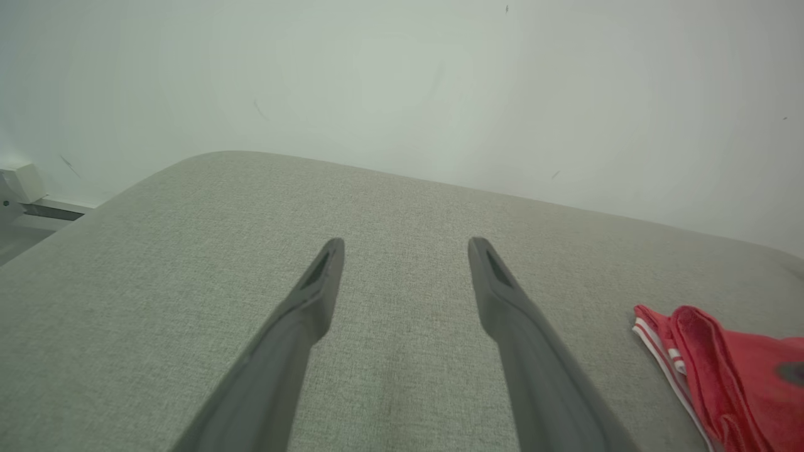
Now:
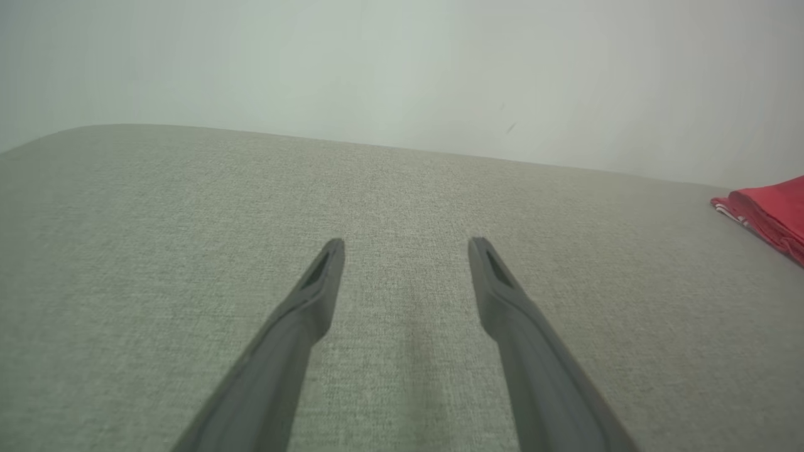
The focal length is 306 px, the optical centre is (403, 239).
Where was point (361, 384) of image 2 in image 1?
[453, 343]
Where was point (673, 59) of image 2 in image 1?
[708, 126]
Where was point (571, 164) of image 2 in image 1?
[609, 210]
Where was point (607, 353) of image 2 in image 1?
[617, 351]
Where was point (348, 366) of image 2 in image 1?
[444, 332]
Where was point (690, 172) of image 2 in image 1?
[725, 227]
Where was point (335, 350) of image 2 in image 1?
[436, 322]
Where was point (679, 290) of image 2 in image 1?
hidden
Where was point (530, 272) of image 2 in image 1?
[565, 291]
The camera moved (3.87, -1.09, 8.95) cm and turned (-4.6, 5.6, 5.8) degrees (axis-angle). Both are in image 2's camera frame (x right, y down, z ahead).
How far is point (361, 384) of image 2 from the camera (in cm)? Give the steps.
In image 1: (453, 343)
Lens distortion: small
Without the rotation = (453, 343) rotated by (4.6, -5.6, -5.8) degrees = (431, 311)
Disparity in y = 311 - 384 = -73 px
Pixels from centre = 311 - 239 = 72 px
Depth = (focal length · move down - pixels from centre · move ahead) / disparity = (306 · (-1.09) - 72 · 8.95) / (-73) = (-333.54 - 644.4) / (-73) = -977.94 / (-73) = 13.4 cm
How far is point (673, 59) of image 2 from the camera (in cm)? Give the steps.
In image 1: (708, 126)
Lens distortion: too large to triangulate
Estimated depth ≈ 48.6 cm
